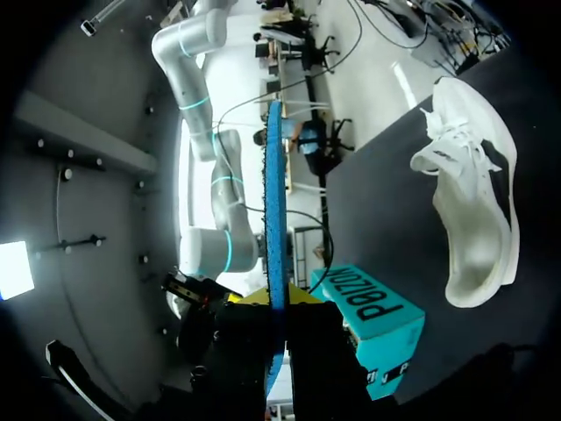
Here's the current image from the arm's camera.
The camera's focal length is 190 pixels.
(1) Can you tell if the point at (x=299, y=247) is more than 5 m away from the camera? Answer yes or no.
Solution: No
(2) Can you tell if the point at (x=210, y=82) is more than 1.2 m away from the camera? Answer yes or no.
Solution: Yes
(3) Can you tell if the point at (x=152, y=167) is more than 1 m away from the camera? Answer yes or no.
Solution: Yes
